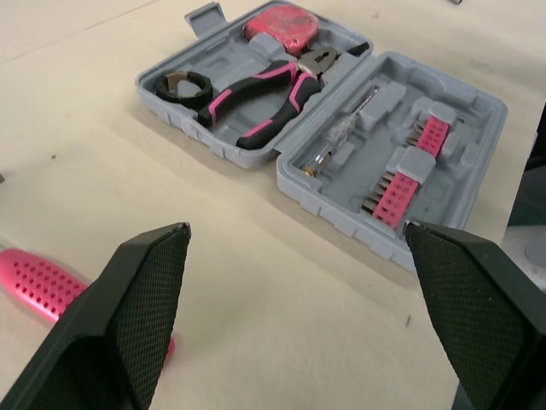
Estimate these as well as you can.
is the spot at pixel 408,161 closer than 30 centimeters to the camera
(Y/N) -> Y.
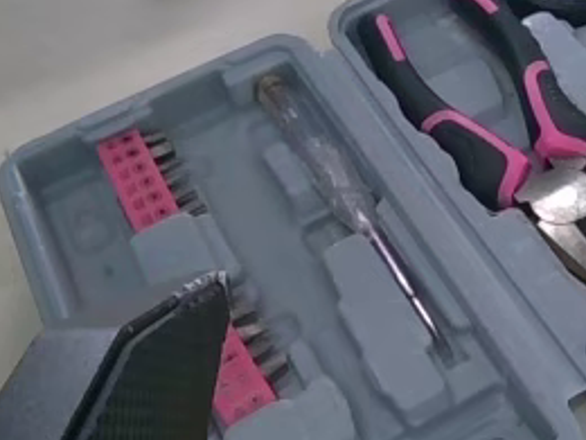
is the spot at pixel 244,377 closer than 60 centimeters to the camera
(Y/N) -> Y.
